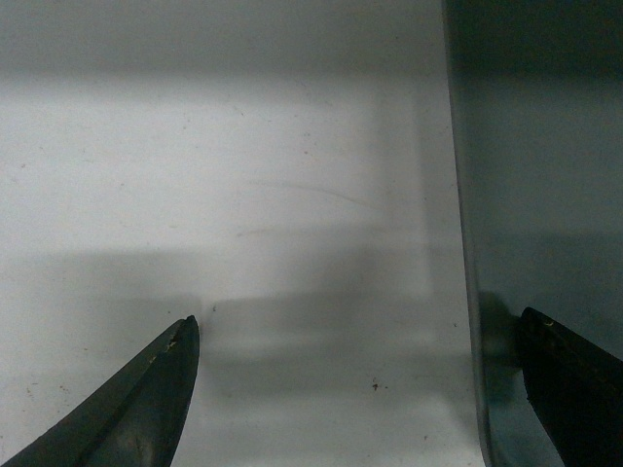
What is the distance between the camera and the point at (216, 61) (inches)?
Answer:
Estimated at 4.5 inches.
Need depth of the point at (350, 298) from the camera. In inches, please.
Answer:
Roughly 4.2 inches.
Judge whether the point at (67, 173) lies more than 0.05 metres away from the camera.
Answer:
Yep.
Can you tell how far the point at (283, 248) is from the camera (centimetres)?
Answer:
Close to 10.9 centimetres.
